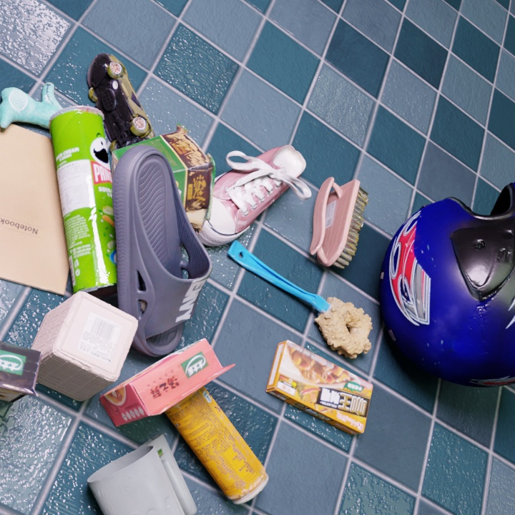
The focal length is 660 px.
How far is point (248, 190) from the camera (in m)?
0.894
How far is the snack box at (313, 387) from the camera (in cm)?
91.1
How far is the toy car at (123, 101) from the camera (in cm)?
89.2
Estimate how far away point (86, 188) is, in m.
0.778
